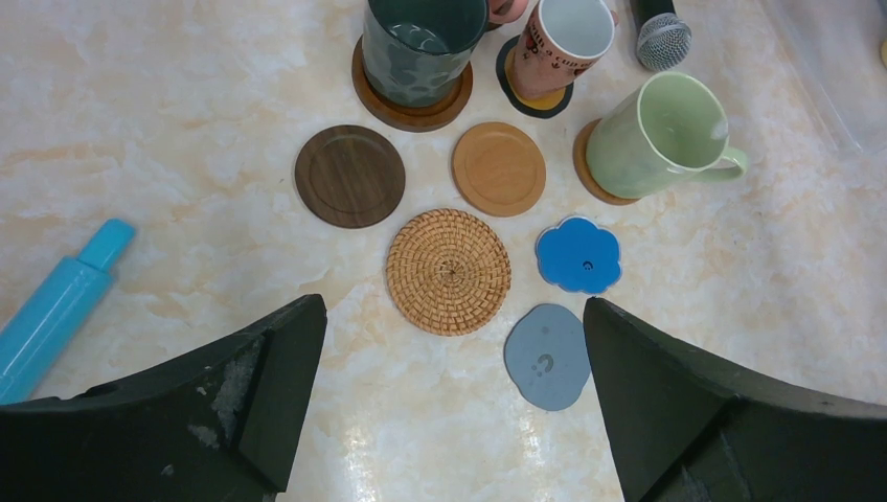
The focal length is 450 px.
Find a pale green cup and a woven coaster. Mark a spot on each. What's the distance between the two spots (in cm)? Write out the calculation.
Pale green cup: pixel (666, 135), depth ≈ 41.7 cm
Woven coaster: pixel (448, 269), depth ≈ 38.2 cm
Gap in the image plane ≈ 23.7 cm
Depth gap = 41.7 − 38.2 = 3.5 cm
Straight-line distance = √(gap in the image plane² + depth gap²) = √(23.7² + 3.5²) = 24.0 cm
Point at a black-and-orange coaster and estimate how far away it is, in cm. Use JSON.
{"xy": [543, 107], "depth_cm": 44.2}
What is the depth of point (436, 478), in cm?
35.3
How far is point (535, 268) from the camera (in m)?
0.409
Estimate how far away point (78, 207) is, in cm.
32.5
